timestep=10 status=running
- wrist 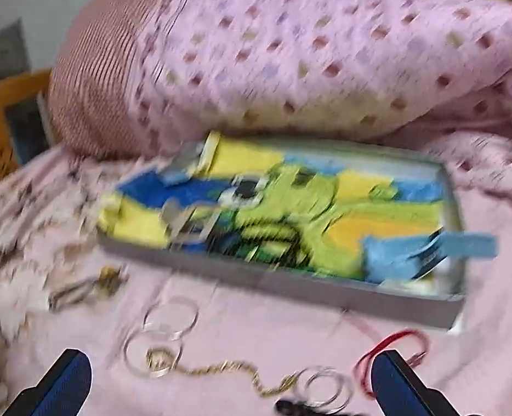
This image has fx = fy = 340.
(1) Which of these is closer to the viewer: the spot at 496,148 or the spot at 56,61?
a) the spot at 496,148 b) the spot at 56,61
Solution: a
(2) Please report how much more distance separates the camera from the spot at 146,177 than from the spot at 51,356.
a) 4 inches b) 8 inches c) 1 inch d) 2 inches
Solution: b
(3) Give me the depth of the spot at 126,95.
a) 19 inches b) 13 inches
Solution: a
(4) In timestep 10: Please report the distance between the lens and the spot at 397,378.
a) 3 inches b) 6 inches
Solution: a
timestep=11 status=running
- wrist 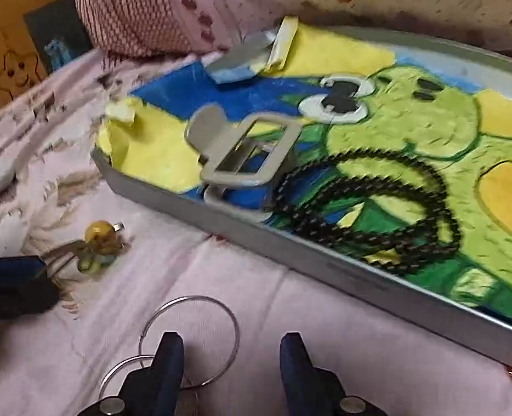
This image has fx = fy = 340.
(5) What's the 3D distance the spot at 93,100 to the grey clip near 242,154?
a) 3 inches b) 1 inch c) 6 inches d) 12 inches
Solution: d
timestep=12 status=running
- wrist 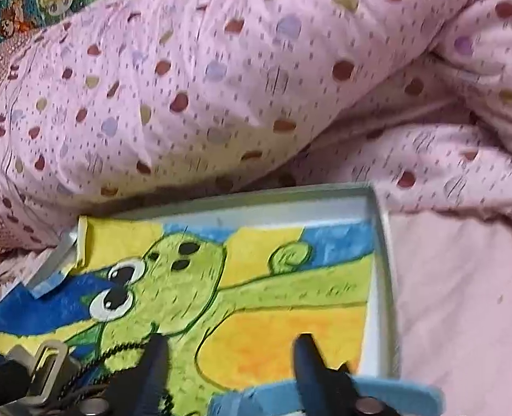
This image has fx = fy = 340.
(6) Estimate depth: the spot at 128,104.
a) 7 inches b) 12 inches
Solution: b
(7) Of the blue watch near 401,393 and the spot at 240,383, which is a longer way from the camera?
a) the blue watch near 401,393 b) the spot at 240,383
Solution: b
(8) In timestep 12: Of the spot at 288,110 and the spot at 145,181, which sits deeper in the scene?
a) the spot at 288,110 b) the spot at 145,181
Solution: b
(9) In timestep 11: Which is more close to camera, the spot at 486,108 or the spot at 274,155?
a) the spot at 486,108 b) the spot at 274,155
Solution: b
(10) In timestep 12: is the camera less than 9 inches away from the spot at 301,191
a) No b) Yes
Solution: a
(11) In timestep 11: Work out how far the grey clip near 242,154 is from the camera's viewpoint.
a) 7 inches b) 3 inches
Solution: a
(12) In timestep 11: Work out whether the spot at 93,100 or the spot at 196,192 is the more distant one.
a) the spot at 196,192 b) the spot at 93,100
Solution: b
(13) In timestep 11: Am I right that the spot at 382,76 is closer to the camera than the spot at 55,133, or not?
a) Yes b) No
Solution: a
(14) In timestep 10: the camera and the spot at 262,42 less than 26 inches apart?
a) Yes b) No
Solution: a
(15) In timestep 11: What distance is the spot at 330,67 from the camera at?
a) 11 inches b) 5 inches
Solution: a
